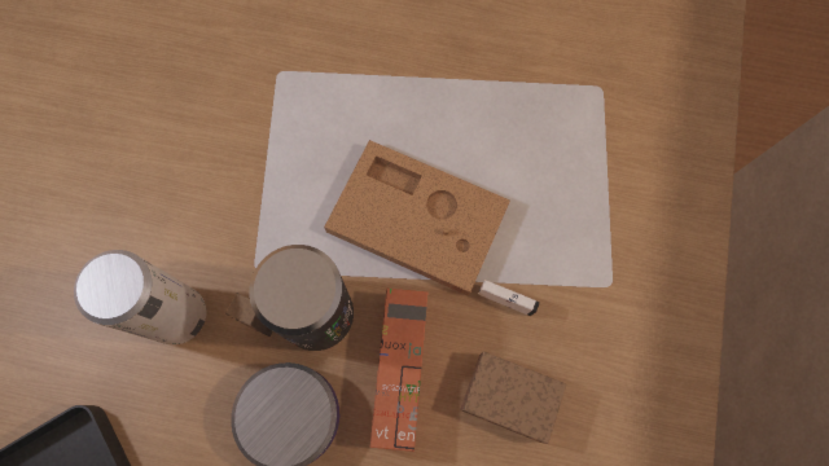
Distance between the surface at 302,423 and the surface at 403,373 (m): 0.090
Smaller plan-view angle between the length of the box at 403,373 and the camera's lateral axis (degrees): 85
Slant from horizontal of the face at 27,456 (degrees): 0
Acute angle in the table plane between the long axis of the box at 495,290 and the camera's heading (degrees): 71
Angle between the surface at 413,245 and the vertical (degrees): 90
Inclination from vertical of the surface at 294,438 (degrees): 90
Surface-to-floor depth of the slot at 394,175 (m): 0.014
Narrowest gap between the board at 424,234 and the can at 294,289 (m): 0.039
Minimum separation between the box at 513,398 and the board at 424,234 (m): 0.053
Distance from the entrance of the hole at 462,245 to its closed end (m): 0.005
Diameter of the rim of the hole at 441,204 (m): 0.028
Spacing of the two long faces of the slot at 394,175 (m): 0.022
